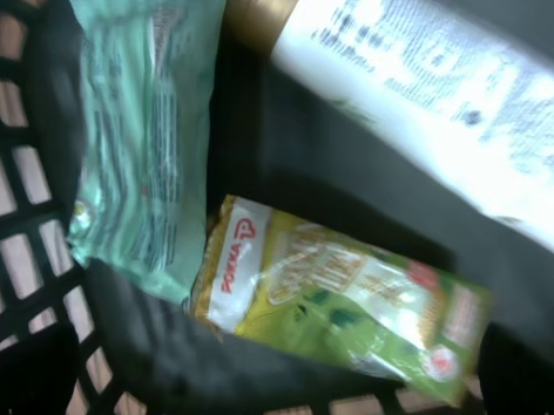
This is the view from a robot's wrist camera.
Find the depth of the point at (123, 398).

From the lens, the point at (123, 398) is about 202 mm away.

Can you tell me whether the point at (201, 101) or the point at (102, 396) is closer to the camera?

Between the point at (201, 101) and the point at (102, 396), the one more in the foreground is the point at (201, 101).

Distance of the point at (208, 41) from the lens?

Along the camera's viewing axis, the point at (208, 41) is 145 mm out.

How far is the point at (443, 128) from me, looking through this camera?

From the lens, the point at (443, 128) is about 161 mm away.

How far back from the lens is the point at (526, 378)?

The scene depth at the point at (526, 378) is 75 mm.

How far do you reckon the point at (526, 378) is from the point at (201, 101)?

The distance separating the point at (526, 378) and the point at (201, 101) is roughly 138 mm.

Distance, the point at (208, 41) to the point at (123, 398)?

Straight-line distance, the point at (208, 41) to the point at (123, 398): 184 mm.

